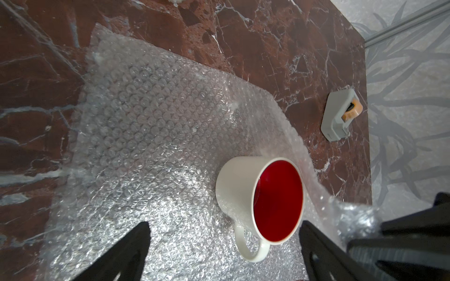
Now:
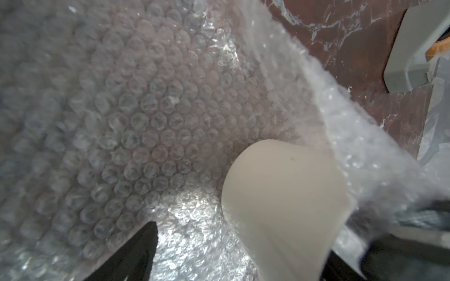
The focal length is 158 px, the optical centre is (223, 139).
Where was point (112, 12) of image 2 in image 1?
[177, 93]
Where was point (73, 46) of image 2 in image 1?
[162, 104]
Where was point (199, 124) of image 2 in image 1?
[206, 142]
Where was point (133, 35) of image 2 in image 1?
[184, 101]
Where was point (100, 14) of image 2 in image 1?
[173, 93]
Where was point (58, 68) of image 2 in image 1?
[156, 112]
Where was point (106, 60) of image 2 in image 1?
[172, 110]
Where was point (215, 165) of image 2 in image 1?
[213, 165]
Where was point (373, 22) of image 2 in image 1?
[305, 99]
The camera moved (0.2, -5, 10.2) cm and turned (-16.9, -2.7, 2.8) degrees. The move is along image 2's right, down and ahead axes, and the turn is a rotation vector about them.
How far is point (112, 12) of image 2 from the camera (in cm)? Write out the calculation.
Same point in image 1: (177, 93)
Lens distortion: small, but non-square pixels can throw off triangulation
Estimated depth ≈ 7.9 cm
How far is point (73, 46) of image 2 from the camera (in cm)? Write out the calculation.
Same point in image 1: (162, 104)
Lens distortion: small, but non-square pixels can throw off triangulation
Estimated depth ≈ 7.5 cm
